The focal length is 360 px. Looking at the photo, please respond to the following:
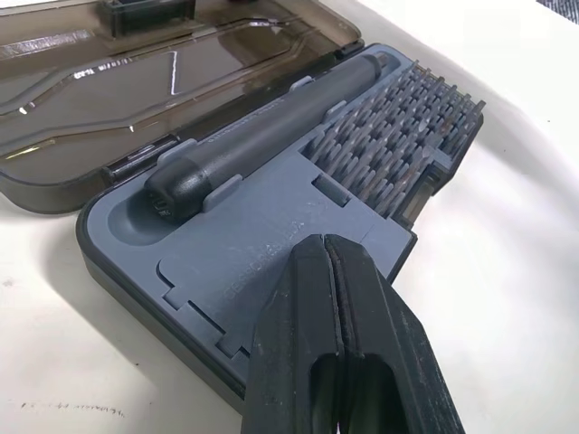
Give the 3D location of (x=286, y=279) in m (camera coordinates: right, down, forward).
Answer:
(0.000, 0.013, 0.081)

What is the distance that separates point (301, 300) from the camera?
6.6cm

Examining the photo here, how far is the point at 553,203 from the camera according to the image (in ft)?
0.640

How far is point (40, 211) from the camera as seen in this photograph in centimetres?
10.2

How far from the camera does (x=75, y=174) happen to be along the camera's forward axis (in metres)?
0.109

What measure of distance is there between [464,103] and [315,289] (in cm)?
14.2

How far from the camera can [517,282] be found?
0.149 m

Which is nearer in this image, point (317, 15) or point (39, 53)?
point (39, 53)

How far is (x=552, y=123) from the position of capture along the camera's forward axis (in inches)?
10.22

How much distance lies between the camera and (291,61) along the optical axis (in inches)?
7.00

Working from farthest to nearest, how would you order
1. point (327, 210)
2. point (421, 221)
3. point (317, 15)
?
point (317, 15) > point (421, 221) > point (327, 210)

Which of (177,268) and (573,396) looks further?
(573,396)

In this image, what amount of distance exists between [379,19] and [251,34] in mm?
131

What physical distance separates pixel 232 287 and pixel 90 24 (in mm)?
131

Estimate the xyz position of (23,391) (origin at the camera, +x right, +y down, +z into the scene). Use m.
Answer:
(-0.058, 0.038, 0.078)

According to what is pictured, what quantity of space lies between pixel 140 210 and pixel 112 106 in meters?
0.053

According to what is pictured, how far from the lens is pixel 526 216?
0.589 feet

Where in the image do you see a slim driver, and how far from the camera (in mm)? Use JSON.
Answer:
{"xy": [270, 118], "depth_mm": 117}
